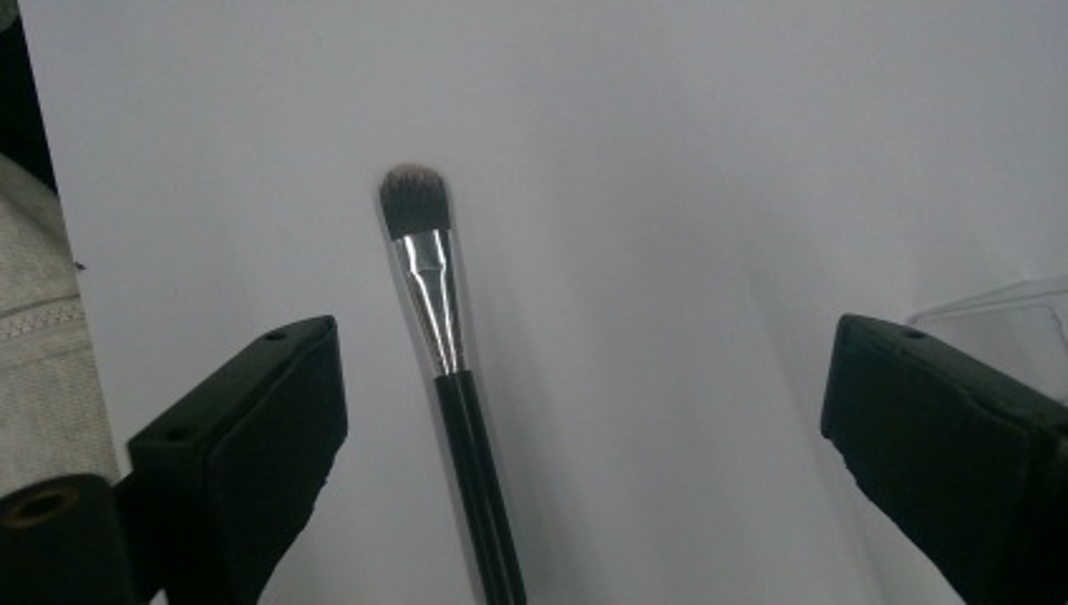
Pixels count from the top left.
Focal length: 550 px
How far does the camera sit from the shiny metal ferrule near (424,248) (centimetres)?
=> Somewhere near 18.0 centimetres.
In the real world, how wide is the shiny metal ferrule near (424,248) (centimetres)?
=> Something like 1.4 centimetres.
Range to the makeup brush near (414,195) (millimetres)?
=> Its depth is about 181 millimetres.
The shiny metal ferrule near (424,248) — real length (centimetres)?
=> Roughly 4.6 centimetres at its longest.
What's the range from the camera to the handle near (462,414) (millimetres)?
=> 170 millimetres.
